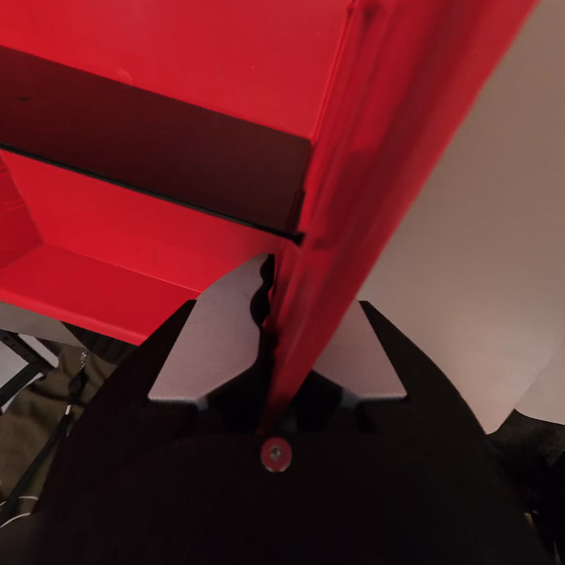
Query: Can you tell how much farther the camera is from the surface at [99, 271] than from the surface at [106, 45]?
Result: Estimated 0.091 metres.
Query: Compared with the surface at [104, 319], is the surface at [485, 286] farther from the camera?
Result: No
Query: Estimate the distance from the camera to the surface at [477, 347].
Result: Around 0.173 metres.
